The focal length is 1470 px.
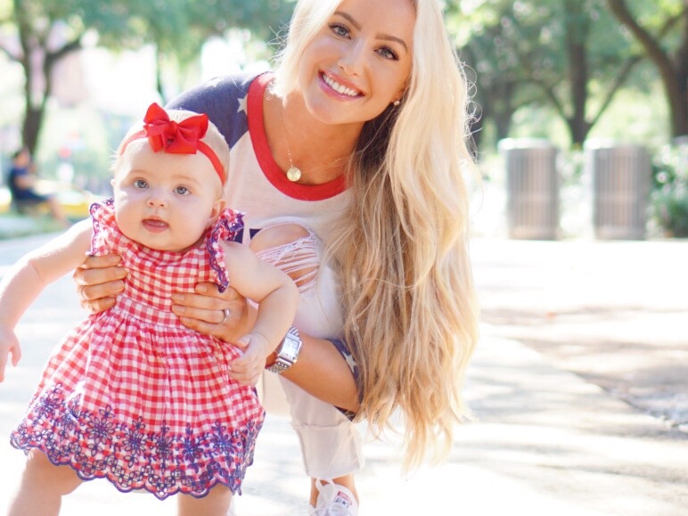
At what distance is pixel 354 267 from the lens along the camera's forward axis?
365 cm

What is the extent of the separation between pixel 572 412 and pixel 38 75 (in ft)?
179

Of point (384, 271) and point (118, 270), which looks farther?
point (384, 271)

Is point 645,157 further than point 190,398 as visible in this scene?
Yes

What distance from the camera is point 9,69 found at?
2285 inches

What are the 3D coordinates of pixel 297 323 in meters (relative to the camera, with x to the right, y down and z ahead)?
(-0.11, 0.16, 3.56)

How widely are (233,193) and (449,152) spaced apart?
0.56 metres

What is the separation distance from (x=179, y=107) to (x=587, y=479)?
174 centimetres

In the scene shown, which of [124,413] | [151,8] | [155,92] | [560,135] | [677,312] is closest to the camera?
[124,413]

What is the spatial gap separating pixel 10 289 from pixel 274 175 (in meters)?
0.86

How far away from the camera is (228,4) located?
122 feet

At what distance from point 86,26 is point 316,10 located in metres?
27.9

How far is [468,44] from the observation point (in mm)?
39175

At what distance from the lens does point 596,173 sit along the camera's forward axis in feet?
67.2

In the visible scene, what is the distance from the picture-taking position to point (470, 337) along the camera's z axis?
3784 mm

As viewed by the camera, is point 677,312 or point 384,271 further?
point 677,312

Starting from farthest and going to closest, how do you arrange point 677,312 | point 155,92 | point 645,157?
point 155,92 → point 645,157 → point 677,312

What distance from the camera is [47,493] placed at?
303 centimetres

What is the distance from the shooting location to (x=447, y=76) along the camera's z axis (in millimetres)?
3581

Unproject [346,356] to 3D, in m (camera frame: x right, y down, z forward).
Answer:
(0.01, 0.24, 3.52)

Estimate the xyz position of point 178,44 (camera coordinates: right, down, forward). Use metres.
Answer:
(-3.69, -4.77, 32.75)

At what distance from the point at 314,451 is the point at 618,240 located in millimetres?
17025

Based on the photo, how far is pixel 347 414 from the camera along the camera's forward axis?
138 inches
